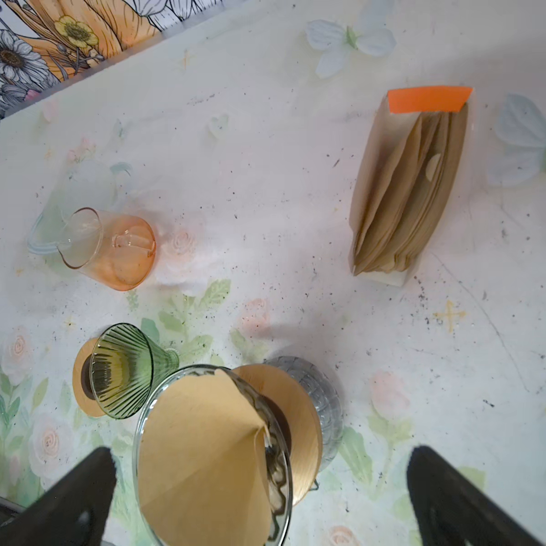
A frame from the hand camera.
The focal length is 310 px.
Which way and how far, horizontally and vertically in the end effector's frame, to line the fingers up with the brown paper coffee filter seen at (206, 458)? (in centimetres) left by 3.7 cm, down by 10.9 cm
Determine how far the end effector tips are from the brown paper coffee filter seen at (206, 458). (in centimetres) 14.0 cm
